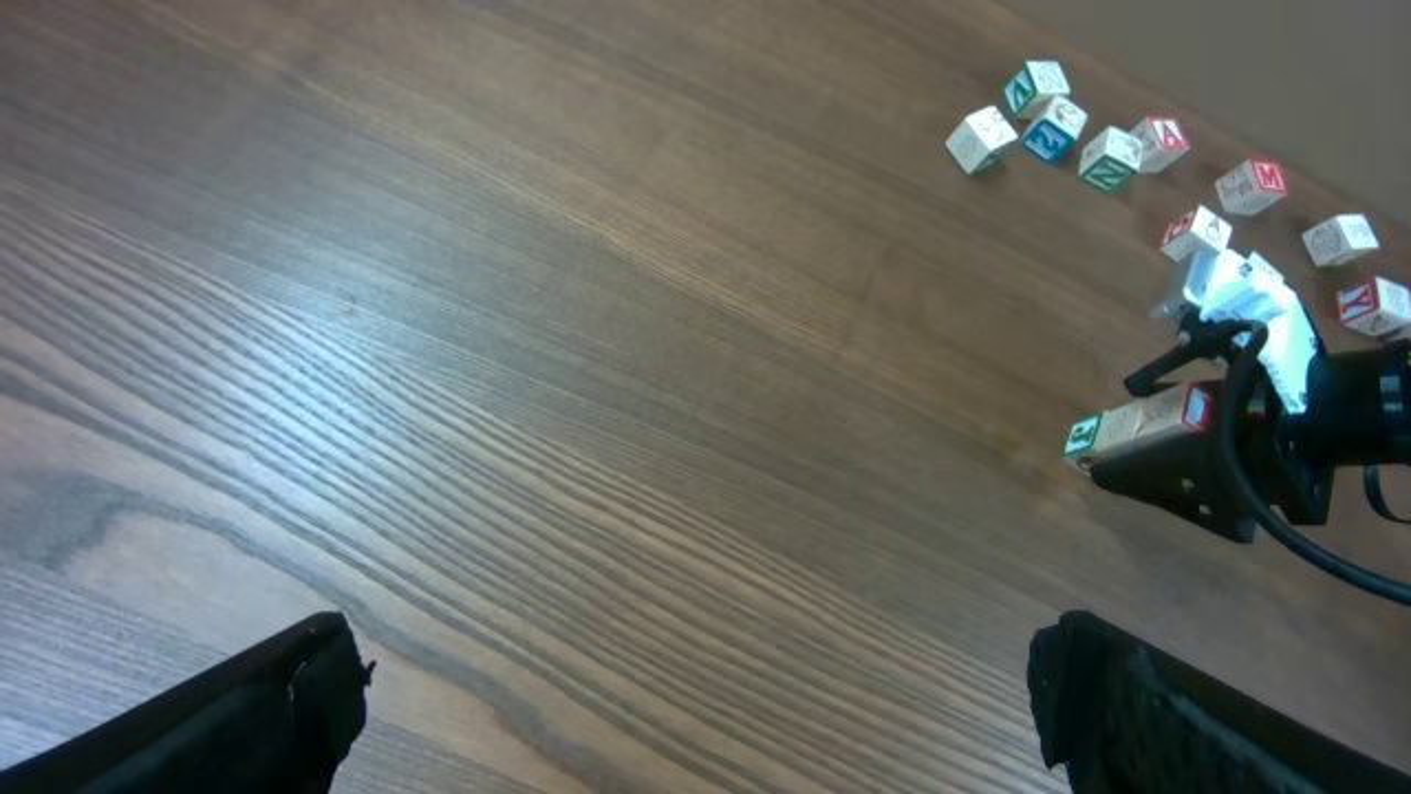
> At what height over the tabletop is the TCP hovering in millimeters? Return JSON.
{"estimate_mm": 275}
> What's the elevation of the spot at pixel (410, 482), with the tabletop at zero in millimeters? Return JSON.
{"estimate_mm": 0}
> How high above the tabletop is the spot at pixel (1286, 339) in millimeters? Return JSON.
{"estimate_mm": 136}
